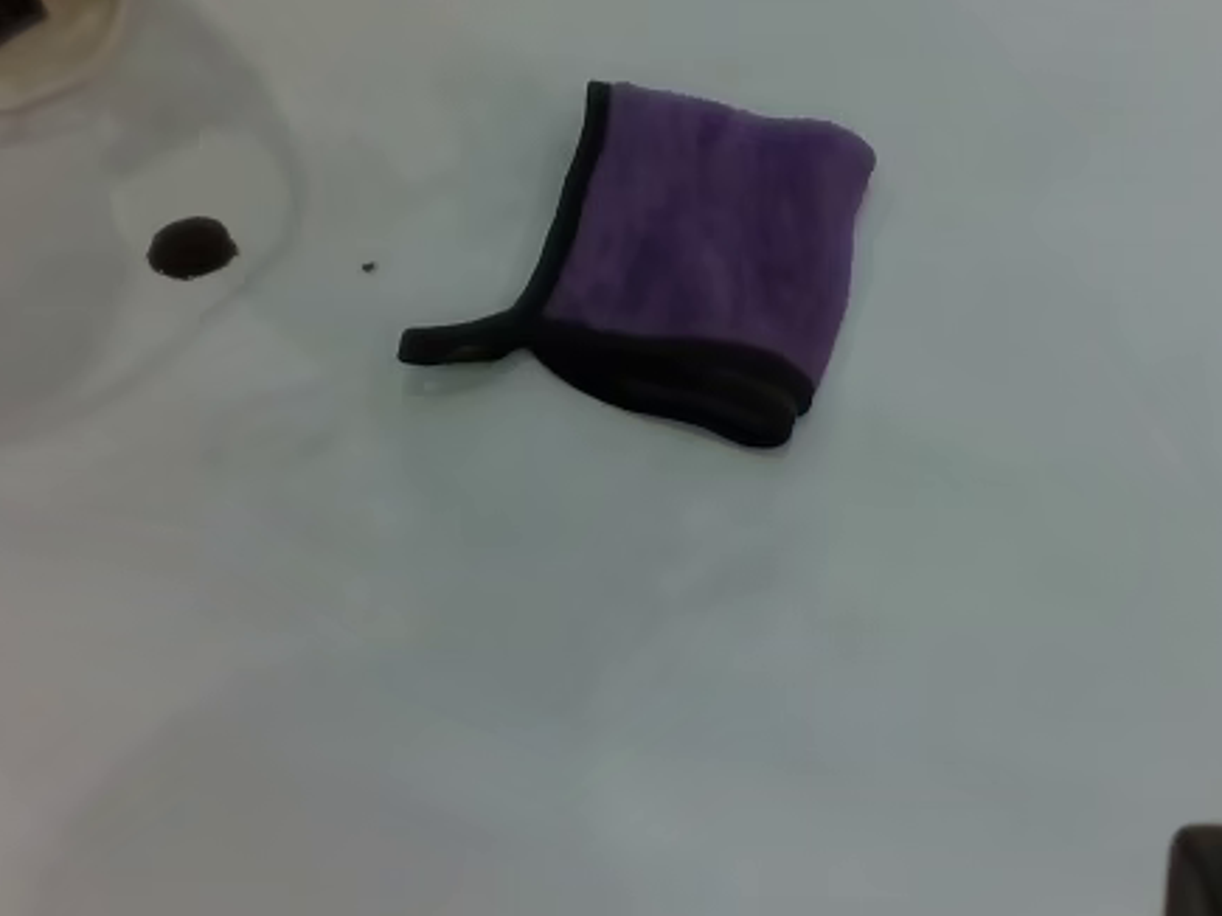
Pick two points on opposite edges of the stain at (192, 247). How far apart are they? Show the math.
True span: about 2.8 cm
Edges: (151, 268), (227, 230)
Span in the image = sqrt((227 - 151)^2 + (268 - 230)^2) = 85 px
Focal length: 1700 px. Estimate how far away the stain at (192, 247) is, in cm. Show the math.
Depth = focal length * true span / span in the image = 1700 * 2.8 / 85 = 56.0 cm
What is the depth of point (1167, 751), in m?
0.51
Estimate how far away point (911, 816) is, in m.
0.49
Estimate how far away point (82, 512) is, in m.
0.52
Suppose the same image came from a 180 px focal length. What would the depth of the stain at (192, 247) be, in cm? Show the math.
Depth = focal length * true span / span in the image = 180 * 2.8 / 85 = 5.9 cm
